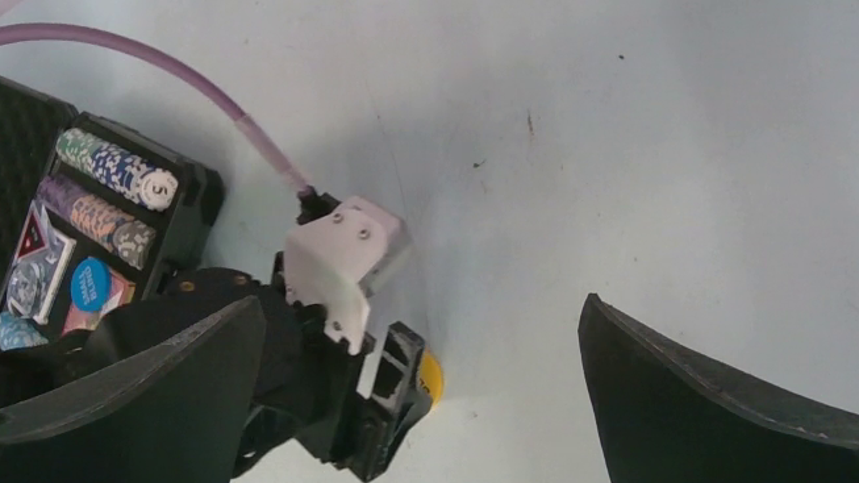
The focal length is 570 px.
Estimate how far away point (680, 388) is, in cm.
9.1
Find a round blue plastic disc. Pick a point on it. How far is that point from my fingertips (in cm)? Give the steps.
Where the fingertips would meet: at (418, 312), depth: about 14.9 cm
Round blue plastic disc: at (92, 274), depth: about 52.1 cm
Forward = object depth - fingertip depth = 52.1 - 14.9 = 37.2 cm
Right of the fingertips: about -30.5 cm
Down from the fingertips: about 0.8 cm
Total distance = sqrt(forward^2 + right^2 + down^2) = sqrt(37.2^2 + (-30.5)^2 + 0.8^2) = 48.1 cm
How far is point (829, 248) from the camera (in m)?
0.32
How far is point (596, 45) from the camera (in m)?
0.40
